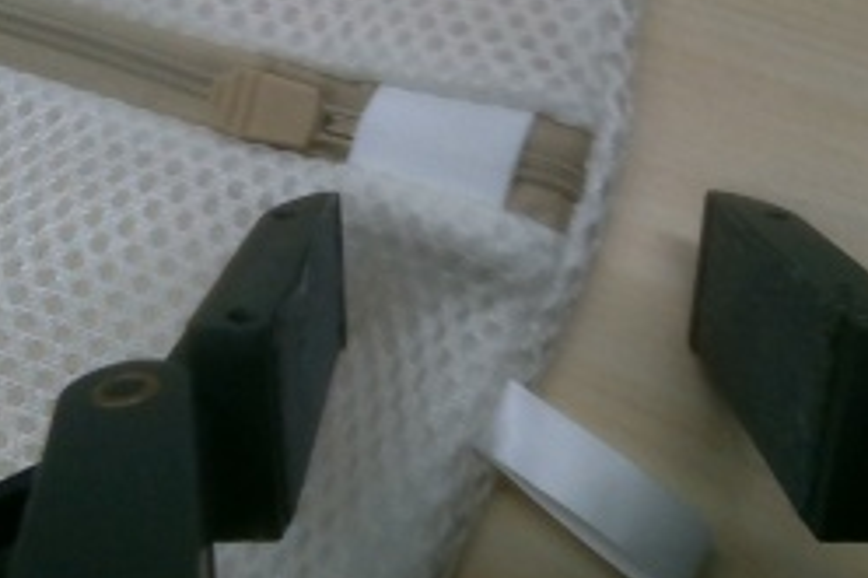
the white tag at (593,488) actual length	31 mm
